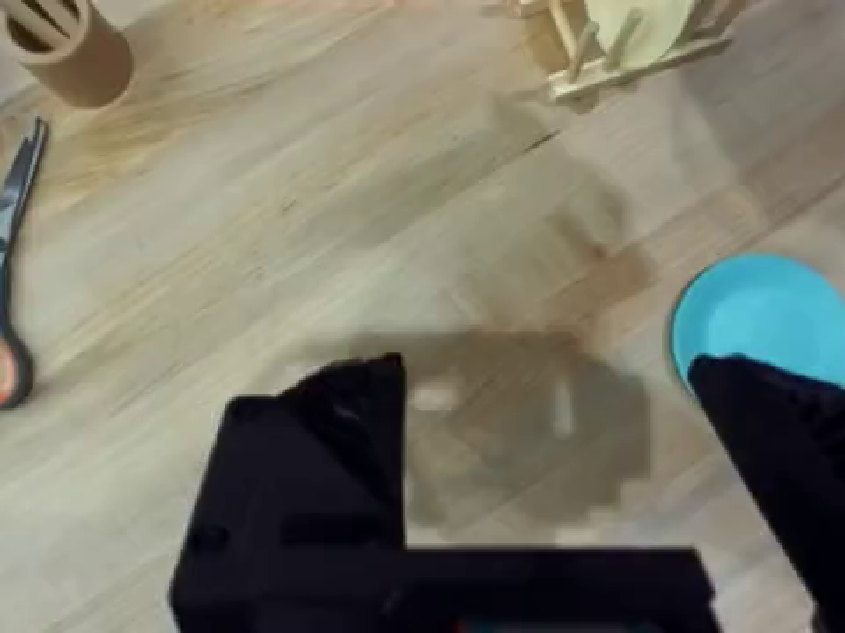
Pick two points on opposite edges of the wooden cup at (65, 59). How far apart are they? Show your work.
Physical size ~ 6.4 cm
Opposite edges: (28, 69), (125, 43)
Apparent size = sqrt((125 - 28)**2 + (69 - 43)**2) = 100 px
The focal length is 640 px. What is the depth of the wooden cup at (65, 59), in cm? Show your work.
Distance from the camera = focal length * physical size / apparent size = 640 * 6.4 / 100 = 41.0 cm
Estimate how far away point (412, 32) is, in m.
0.44
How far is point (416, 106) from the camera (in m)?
0.44
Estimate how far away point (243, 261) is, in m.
0.42
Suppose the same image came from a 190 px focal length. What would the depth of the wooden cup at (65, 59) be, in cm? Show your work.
Distance from the camera = focal length * physical size / apparent size = 190 * 6.4 / 100 = 12.2 cm
